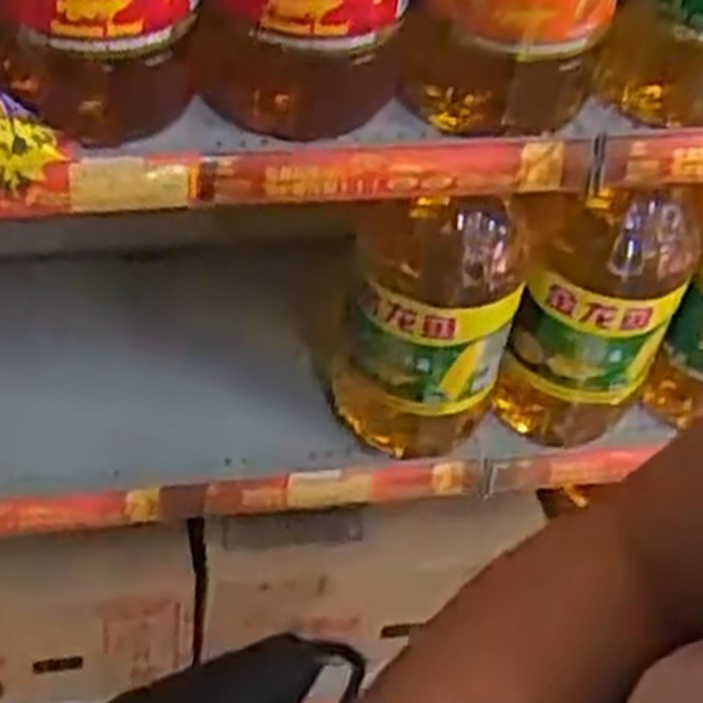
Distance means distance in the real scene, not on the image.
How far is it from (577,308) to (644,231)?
4.96 inches

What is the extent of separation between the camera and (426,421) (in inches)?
47.13

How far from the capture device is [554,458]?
121.4 cm

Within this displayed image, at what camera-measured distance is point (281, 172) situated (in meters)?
0.815

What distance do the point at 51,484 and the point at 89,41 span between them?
2.025 feet

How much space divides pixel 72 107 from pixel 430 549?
690 millimetres

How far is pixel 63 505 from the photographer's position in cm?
108.6

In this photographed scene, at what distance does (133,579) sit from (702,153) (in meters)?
0.773

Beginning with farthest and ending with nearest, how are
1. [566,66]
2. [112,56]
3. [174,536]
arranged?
[174,536] > [566,66] > [112,56]

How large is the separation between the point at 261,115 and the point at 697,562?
58.8 centimetres

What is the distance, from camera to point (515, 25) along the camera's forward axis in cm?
80.8

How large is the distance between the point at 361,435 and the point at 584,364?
246 millimetres

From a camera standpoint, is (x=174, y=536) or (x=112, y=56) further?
(x=174, y=536)

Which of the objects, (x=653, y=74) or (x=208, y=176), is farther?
(x=653, y=74)

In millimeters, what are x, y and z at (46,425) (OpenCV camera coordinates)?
(-331, 79, 1198)

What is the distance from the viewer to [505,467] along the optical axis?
1.195 m

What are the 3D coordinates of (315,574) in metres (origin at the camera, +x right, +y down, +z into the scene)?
(-0.043, 0.249, 1.281)

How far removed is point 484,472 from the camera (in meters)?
1.190

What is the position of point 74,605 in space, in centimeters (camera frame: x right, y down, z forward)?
(-31.4, 28.5, 126.5)

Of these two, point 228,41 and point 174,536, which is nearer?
point 228,41

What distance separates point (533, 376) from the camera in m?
1.192

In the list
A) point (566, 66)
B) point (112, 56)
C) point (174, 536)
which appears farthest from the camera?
point (174, 536)

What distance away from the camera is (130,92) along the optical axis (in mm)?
859
